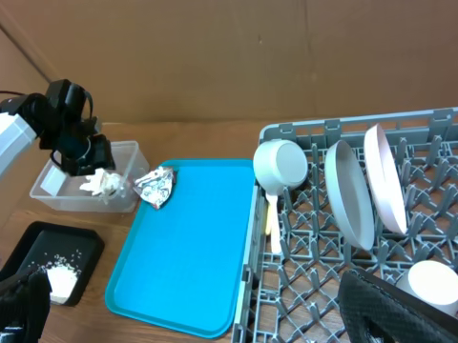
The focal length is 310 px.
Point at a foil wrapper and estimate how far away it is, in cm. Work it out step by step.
Location: (153, 186)
Edge pixels: (143, 199), (172, 170)
Apparent size = sqrt((172 - 143)^2 + (199 - 170)^2) = 41 px
Physical size: about 10.7 cm
Depth = focal length * physical size / apparent size = 310 * 10.7 / 41 = 80.9 cm
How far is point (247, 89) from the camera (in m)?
0.797
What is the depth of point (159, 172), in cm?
80.9
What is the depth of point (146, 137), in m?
1.007
